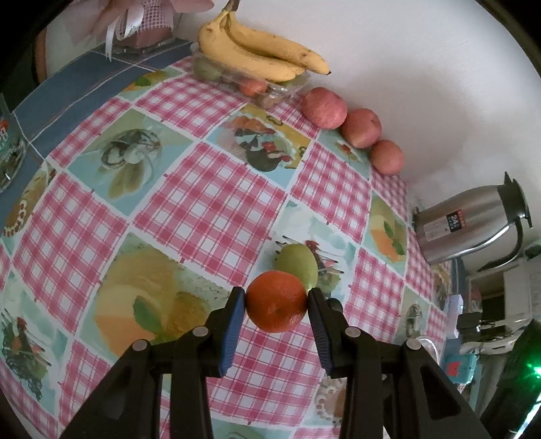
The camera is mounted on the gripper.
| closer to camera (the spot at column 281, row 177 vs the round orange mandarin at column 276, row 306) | The round orange mandarin at column 276, row 306 |
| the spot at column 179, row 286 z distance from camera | 16 cm |
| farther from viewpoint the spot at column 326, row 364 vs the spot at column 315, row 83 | The spot at column 315, row 83 |
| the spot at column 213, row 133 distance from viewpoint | 22 cm |
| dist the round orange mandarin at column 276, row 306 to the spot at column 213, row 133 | 21 cm |
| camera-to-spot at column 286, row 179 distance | 24 cm |
